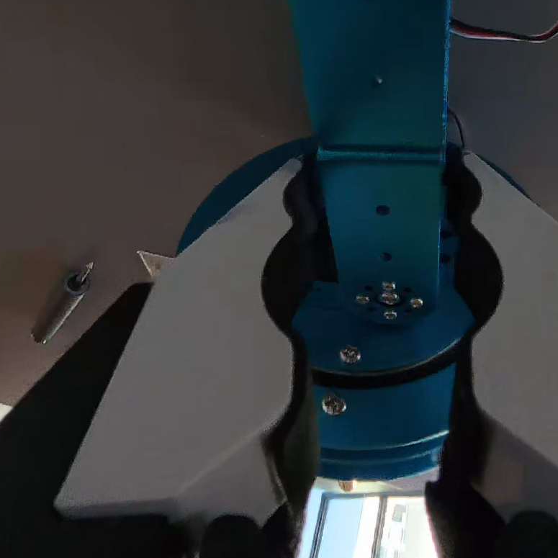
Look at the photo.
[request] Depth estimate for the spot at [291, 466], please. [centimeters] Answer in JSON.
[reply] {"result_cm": 7.8}
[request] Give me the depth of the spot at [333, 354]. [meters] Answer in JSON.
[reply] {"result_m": 0.157}
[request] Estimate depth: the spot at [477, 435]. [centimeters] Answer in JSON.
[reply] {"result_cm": 7.0}
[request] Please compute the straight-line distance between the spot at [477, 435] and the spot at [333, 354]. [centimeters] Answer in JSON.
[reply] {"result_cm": 8.7}
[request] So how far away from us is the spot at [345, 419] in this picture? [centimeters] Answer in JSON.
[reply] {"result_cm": 15.4}
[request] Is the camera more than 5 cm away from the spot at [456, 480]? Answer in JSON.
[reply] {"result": true}
